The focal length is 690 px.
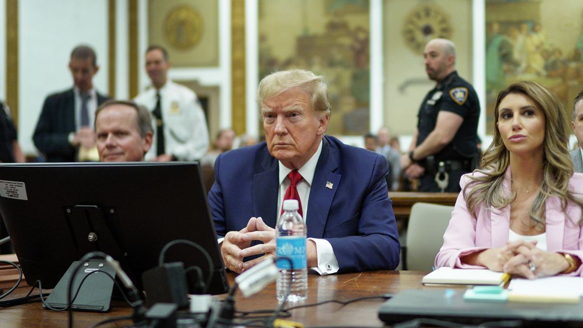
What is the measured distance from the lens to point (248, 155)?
8.48 ft

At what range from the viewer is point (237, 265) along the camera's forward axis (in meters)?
2.06

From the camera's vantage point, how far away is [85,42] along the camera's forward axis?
1196 centimetres

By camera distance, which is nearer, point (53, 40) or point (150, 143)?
point (150, 143)

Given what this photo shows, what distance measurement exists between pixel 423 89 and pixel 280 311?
36.3 feet

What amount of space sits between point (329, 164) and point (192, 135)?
3986 mm

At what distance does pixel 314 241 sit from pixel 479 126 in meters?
10.7

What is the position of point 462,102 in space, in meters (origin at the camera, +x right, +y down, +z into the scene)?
(1.18, -0.42, 4.78)

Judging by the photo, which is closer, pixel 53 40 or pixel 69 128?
pixel 69 128

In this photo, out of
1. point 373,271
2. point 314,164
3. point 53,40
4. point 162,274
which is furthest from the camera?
point 53,40

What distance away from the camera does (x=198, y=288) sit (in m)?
1.36

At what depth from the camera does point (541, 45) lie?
11.9 meters

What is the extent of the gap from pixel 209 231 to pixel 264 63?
11.5m

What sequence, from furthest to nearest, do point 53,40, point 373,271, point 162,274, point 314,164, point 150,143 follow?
point 53,40 > point 150,143 > point 314,164 > point 373,271 > point 162,274

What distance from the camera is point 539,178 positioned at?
7.50 feet

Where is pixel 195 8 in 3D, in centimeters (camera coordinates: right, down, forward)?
(-182, -297, 1309)

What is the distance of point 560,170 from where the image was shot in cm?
222

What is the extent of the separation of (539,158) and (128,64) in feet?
38.8

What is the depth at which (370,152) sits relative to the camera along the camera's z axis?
246 cm

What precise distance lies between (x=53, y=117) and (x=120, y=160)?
3.04 m

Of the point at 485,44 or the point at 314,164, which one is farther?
the point at 485,44

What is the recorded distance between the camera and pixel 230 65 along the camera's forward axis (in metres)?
13.0

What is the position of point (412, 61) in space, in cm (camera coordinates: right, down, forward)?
(215, -181, 1228)
